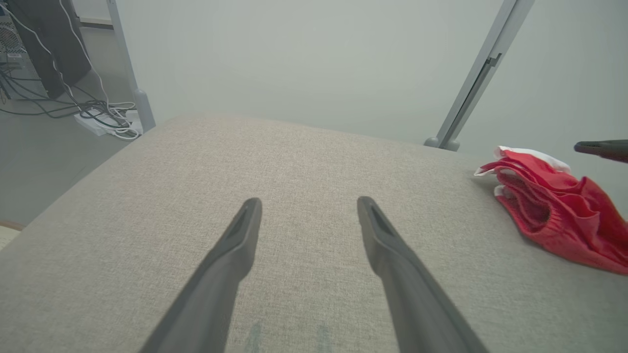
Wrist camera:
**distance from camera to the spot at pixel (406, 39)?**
23.8 in

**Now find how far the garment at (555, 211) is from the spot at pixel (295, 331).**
11.2 in

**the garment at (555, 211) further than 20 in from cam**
nope

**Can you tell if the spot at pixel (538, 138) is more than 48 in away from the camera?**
nope

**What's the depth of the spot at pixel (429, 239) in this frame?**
9.6 in

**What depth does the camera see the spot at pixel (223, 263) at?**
2.8 in

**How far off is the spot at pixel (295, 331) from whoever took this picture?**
6.7 in

